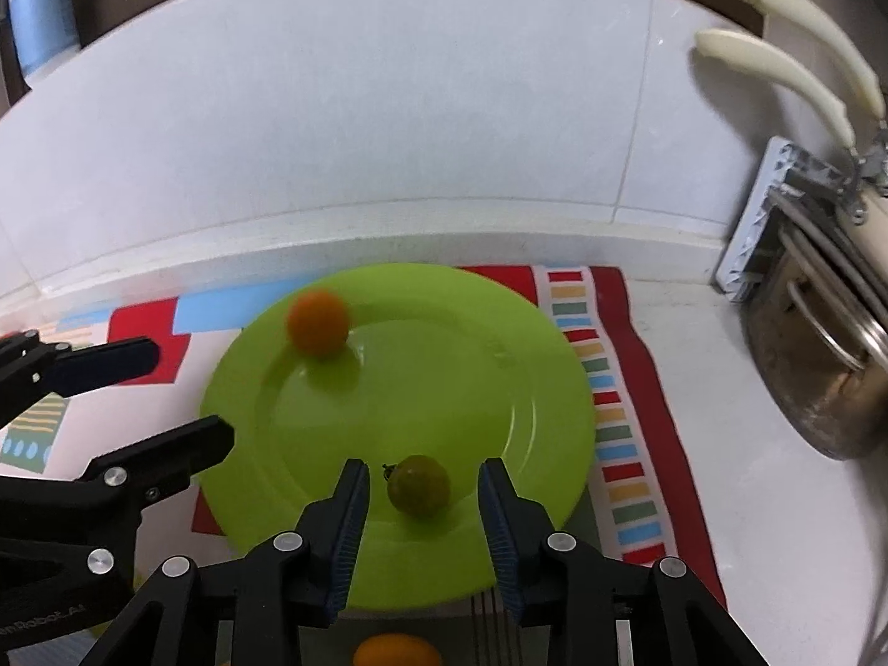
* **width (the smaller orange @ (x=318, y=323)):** 0.039m
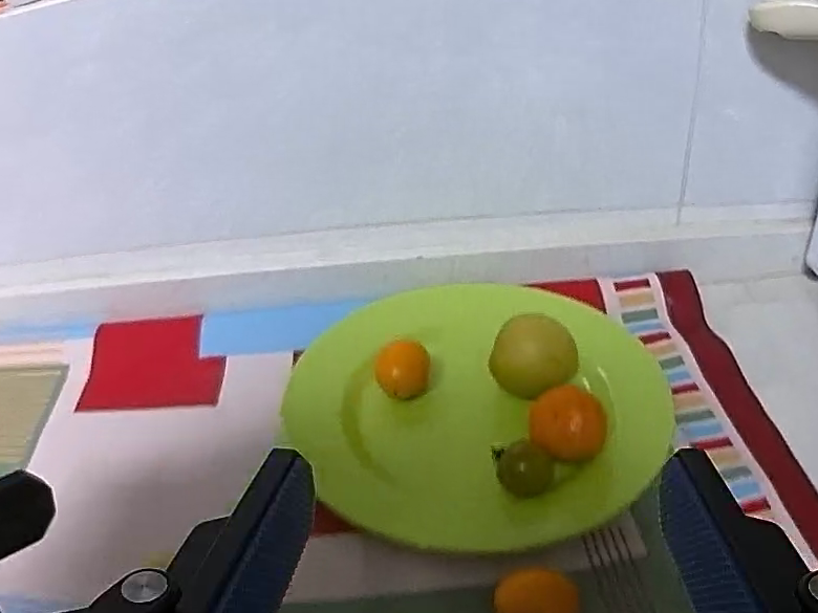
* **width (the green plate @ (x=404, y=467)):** 0.215m
